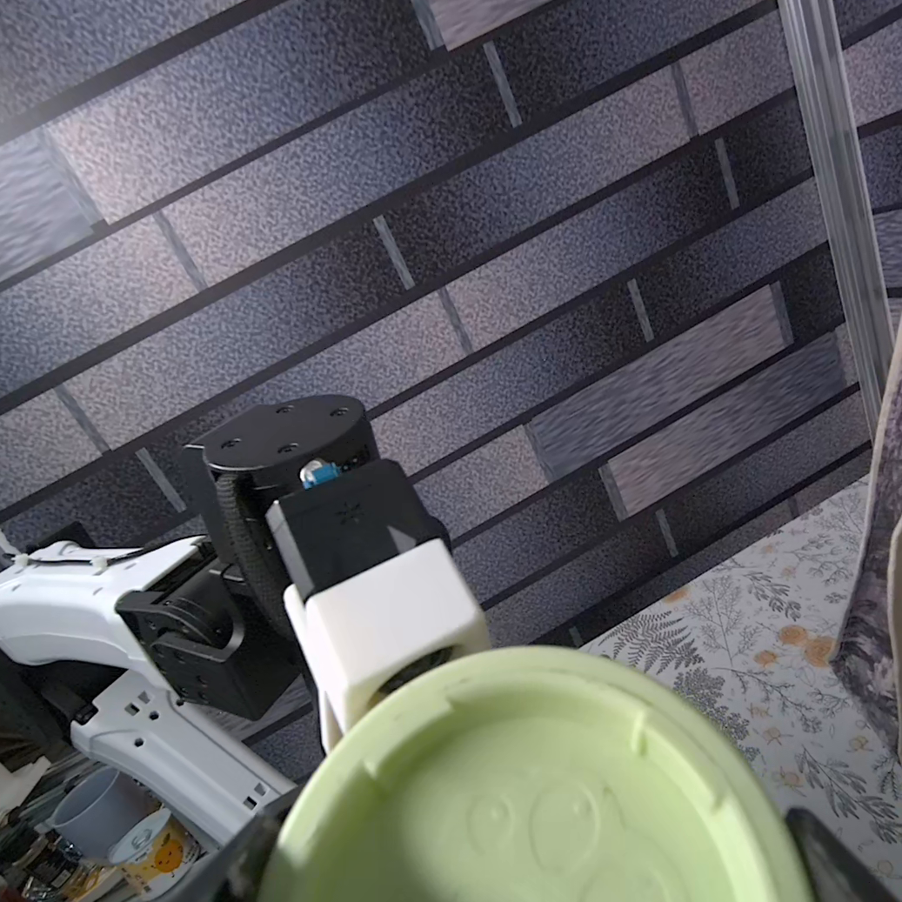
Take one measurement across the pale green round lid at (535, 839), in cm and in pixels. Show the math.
Physical size: about 7.4 cm
Opposite edges: (279, 839), (790, 839)
Apparent size = 790 - 279 = 511 px
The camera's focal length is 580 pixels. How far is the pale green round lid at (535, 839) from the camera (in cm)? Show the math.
Distance = focal length * physical size / apparent size = 580 * 7.4 / 511 = 8.4 cm
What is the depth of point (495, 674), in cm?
9.6
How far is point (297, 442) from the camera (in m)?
0.20
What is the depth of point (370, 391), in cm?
64.9
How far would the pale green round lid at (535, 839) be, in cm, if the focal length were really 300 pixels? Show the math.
Distance = focal length * physical size / apparent size = 300 * 7.4 / 511 = 4.3 cm
